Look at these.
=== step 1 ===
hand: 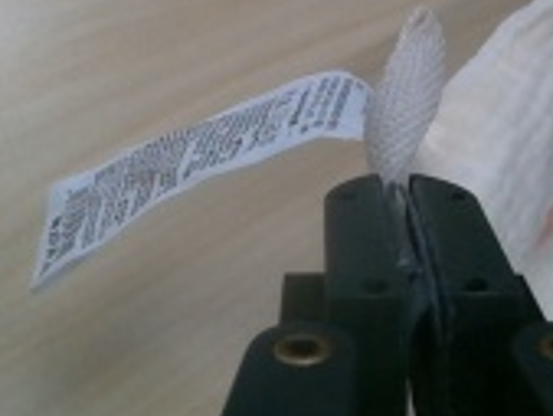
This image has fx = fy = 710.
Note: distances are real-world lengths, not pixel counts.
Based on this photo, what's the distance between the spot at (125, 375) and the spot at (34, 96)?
10cm
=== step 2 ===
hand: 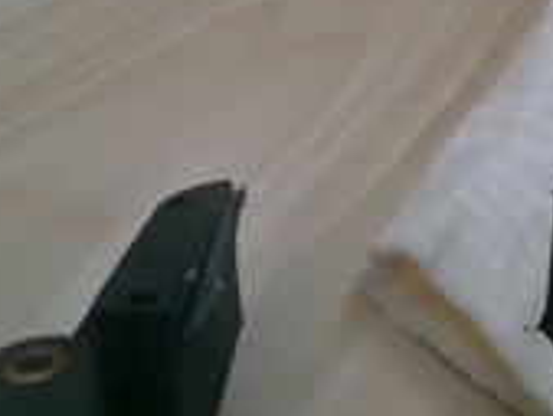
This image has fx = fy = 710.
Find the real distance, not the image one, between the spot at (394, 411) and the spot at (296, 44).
About 9cm, straight-line.
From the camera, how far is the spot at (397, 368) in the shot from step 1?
About 8cm from the camera.
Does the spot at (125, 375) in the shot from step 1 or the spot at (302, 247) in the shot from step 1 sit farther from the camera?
the spot at (302, 247) in the shot from step 1
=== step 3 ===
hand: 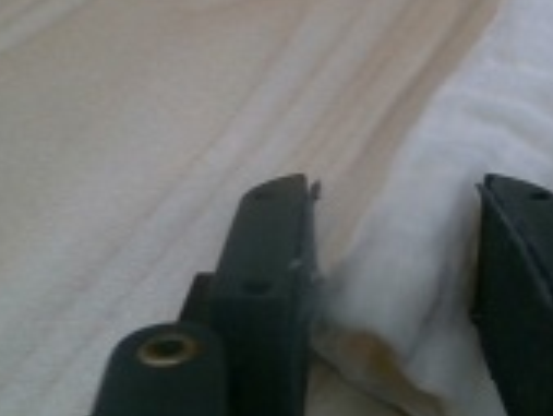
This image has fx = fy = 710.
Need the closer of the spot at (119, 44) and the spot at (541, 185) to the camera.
It looks like the spot at (541, 185) is nearer.
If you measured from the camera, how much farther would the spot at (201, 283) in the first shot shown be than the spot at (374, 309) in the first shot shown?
About 13cm further away.
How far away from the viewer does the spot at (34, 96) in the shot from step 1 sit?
About 24cm.
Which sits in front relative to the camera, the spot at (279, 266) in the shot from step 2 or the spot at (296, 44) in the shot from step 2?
The spot at (279, 266) in the shot from step 2, it seems.
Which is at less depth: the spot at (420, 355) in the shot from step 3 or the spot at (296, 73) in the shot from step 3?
Looks like the spot at (420, 355) in the shot from step 3.
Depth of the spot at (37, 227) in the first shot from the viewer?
21cm from the camera.
